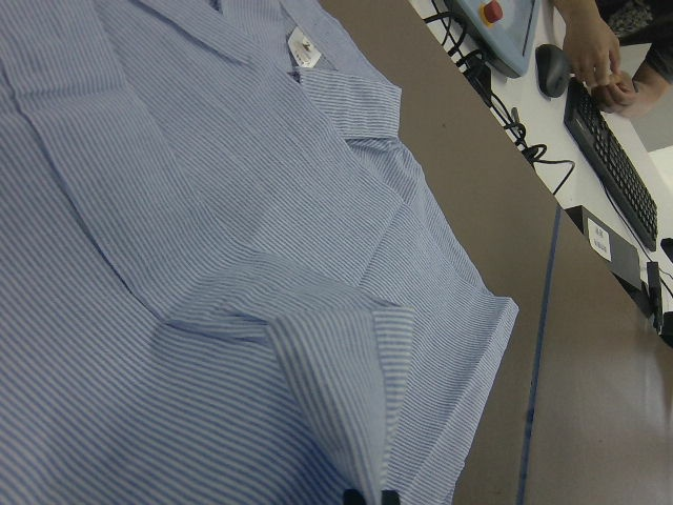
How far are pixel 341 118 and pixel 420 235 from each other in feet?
0.365

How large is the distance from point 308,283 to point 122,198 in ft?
0.364

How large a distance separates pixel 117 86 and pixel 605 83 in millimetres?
1004

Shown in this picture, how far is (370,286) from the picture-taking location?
344 millimetres

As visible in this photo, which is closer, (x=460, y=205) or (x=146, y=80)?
(x=146, y=80)

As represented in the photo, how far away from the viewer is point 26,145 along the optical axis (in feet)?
0.699

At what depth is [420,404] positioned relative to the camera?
13.80 inches

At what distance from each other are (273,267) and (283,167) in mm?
68

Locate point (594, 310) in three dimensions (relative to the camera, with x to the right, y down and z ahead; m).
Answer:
(0.323, 0.070, 0.612)

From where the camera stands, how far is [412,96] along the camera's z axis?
427mm

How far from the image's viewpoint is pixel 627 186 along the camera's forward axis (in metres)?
1.068

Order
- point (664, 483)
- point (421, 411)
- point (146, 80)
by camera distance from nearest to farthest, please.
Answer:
point (146, 80) → point (421, 411) → point (664, 483)

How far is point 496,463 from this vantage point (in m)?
0.411

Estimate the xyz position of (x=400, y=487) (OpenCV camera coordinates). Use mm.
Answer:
(41, 152, 321)

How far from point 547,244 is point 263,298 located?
15.96 inches

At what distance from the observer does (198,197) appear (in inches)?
10.42

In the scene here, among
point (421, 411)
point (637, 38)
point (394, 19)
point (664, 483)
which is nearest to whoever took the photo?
point (421, 411)

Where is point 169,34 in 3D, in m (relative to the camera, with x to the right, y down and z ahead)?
(-0.093, -0.123, 0.271)

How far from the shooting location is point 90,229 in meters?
0.225

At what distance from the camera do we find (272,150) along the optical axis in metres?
0.307

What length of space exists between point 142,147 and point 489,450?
0.352 metres

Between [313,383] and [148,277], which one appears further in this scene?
[148,277]

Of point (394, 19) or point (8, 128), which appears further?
point (394, 19)
